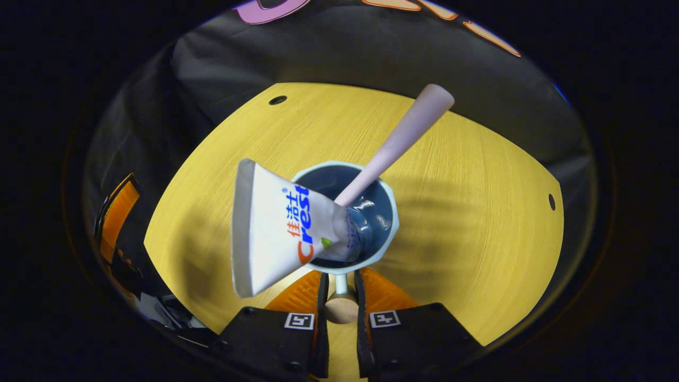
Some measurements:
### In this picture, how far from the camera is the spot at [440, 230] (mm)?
184 millimetres

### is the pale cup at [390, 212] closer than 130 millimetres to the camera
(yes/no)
yes

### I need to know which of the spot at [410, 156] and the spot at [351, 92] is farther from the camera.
the spot at [351, 92]

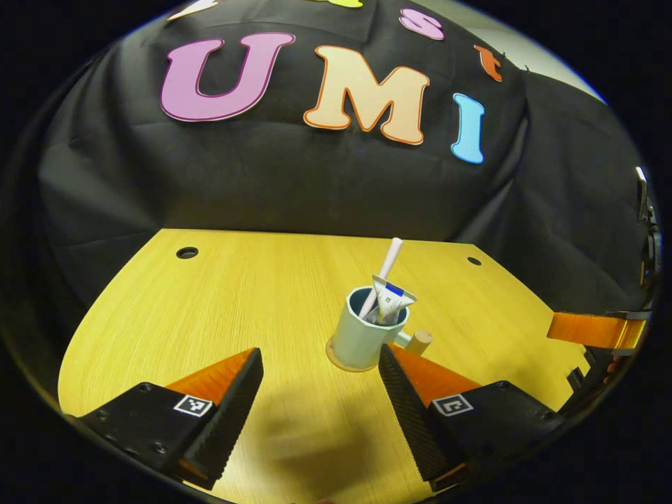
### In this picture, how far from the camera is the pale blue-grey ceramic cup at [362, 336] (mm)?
238 millimetres

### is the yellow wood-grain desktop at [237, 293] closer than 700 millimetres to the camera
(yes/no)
yes

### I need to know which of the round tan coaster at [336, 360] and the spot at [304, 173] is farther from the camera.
the spot at [304, 173]

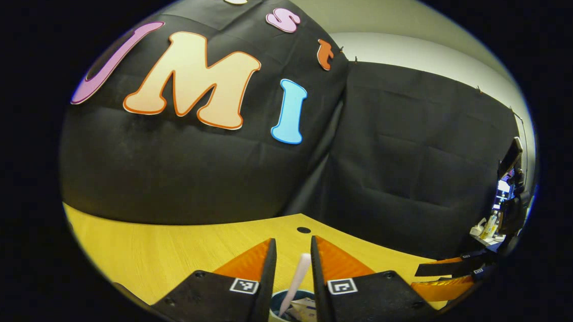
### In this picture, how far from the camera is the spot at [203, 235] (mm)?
378 millimetres

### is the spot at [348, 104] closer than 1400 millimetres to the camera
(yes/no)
yes

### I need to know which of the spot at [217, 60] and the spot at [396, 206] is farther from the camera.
the spot at [396, 206]

